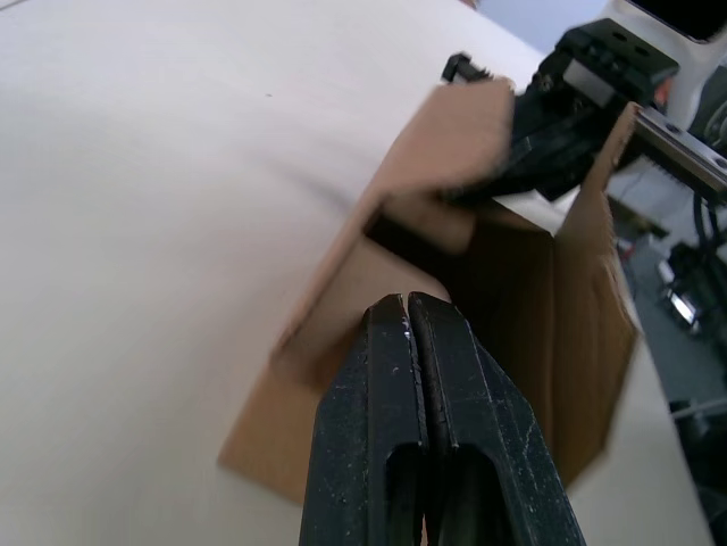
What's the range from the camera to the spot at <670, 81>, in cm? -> 15.9
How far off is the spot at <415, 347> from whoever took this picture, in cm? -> 7.1
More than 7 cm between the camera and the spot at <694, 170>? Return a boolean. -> true
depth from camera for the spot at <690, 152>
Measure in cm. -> 15.1
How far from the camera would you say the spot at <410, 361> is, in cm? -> 6.8
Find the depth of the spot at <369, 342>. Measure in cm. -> 7.3
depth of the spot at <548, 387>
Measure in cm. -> 9.8
